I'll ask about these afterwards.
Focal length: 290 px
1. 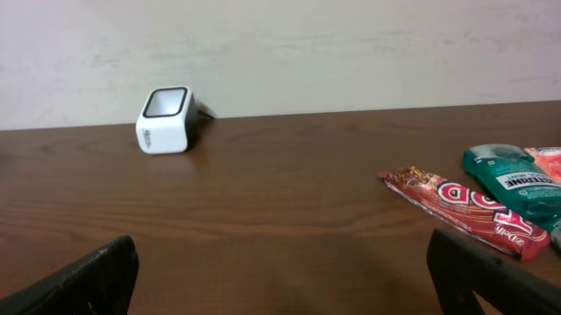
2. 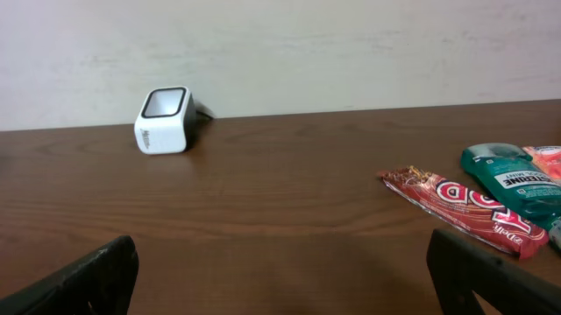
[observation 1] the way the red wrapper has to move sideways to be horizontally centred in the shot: left.
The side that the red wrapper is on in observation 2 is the right.
